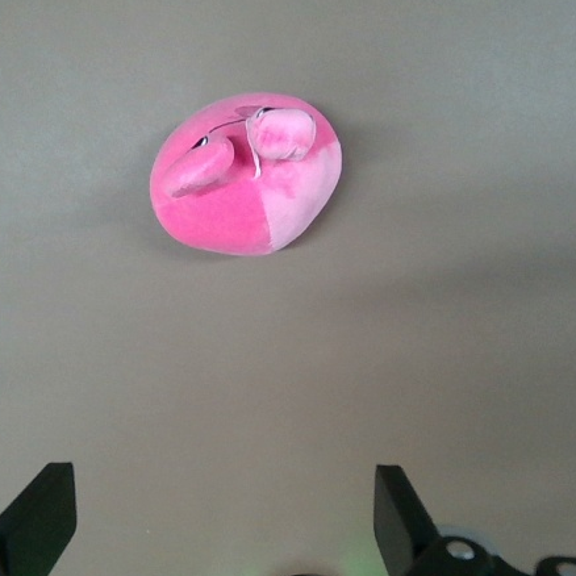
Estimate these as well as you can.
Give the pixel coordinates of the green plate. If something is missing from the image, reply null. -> null
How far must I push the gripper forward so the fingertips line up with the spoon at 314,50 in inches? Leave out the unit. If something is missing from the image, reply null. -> null
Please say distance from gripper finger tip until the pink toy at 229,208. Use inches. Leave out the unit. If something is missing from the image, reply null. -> 11.4
